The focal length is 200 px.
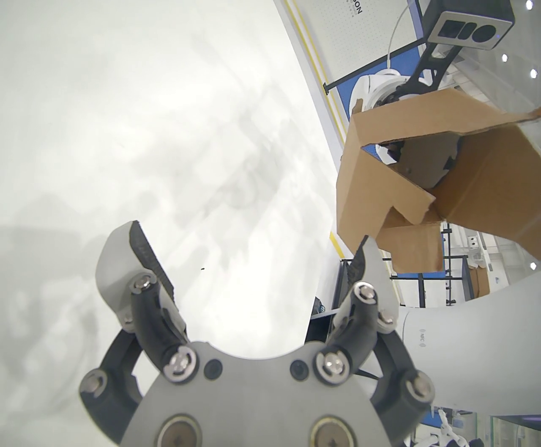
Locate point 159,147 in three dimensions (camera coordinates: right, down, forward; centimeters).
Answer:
(-10.5, -8.4, 21.2)

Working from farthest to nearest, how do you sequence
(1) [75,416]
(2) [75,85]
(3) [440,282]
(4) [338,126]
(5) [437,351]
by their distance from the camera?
(3) [440,282] > (4) [338,126] > (5) [437,351] > (2) [75,85] > (1) [75,416]

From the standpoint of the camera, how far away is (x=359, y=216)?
170mm

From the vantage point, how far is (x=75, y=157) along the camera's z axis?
0.153m

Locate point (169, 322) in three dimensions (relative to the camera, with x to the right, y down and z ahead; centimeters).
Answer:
(-3.1, 3.3, 7.0)

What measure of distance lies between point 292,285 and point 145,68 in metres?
0.394

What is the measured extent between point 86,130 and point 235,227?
0.189m

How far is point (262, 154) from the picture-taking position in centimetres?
36.3

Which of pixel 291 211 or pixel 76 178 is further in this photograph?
pixel 291 211

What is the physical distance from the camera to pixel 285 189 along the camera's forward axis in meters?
0.415

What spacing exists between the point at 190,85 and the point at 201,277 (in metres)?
0.240

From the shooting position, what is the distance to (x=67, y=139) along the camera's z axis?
14.9cm

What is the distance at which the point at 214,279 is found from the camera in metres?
0.249

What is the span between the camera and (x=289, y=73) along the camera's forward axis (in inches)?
19.25

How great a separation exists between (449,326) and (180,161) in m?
0.586

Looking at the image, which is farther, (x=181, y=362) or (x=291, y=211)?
(x=291, y=211)

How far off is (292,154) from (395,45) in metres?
2.753

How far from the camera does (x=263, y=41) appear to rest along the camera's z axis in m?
0.407

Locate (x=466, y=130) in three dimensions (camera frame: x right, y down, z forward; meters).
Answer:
(0.114, -0.053, 0.101)

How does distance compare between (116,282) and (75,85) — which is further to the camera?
(75,85)

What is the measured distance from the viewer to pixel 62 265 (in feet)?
0.458

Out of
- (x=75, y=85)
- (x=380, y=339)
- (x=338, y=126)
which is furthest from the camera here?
(x=338, y=126)

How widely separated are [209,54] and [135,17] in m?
0.107
